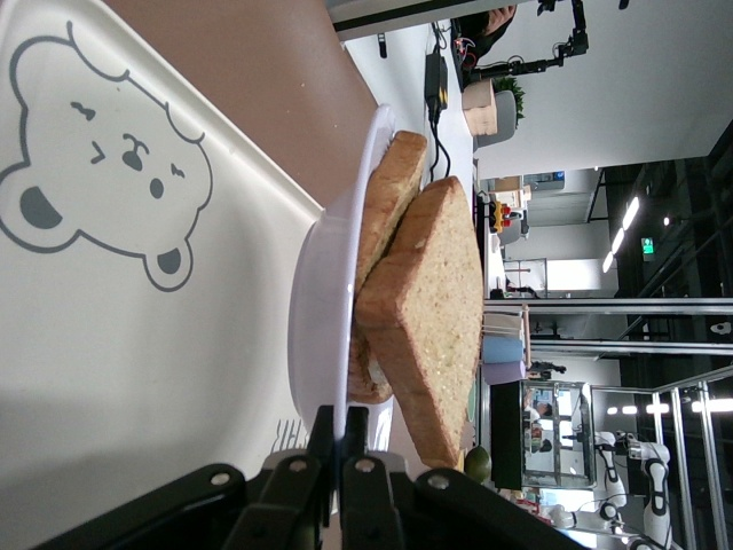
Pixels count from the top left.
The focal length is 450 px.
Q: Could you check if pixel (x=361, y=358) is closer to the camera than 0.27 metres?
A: yes
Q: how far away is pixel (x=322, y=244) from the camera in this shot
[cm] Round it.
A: 18 centimetres
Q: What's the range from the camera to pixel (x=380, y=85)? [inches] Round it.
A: 25 inches
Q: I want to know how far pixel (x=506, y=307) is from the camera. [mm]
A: 1302 millimetres
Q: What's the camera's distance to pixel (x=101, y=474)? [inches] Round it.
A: 8 inches
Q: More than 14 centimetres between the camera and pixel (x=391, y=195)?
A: yes
